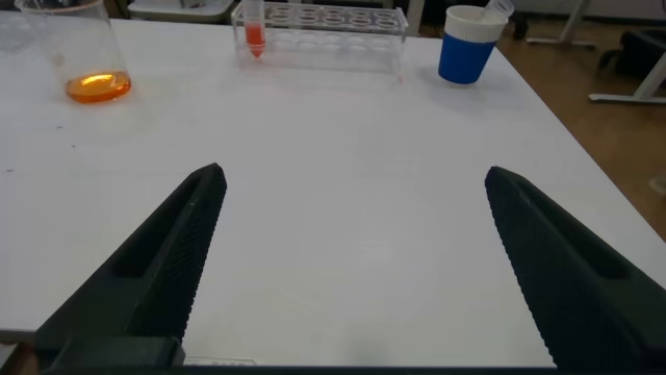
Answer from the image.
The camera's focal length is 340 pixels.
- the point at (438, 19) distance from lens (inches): 115
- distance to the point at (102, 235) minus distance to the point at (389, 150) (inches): -4
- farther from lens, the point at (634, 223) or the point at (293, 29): point at (293, 29)
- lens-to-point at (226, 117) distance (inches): 16
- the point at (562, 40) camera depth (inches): 106
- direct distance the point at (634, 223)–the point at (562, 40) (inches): 123
